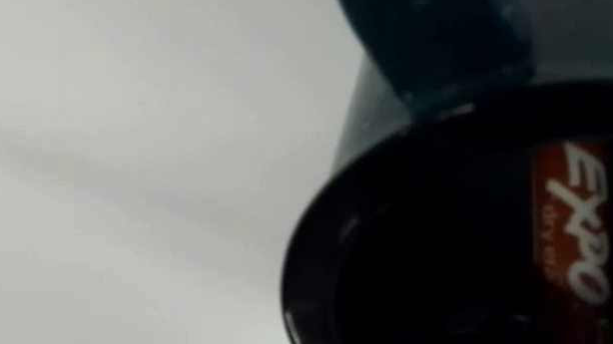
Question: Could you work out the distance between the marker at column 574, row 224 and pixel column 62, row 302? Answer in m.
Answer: 0.218 metres

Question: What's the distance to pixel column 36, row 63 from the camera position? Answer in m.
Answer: 0.223 metres

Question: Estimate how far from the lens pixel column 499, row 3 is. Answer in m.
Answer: 0.099 metres

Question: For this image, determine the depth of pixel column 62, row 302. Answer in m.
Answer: 0.291 metres

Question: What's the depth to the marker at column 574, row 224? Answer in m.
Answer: 0.127 metres

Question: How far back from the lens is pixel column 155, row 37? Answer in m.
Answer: 0.210 metres

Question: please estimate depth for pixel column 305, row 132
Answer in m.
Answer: 0.220 metres

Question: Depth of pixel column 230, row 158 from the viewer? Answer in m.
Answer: 0.232 metres

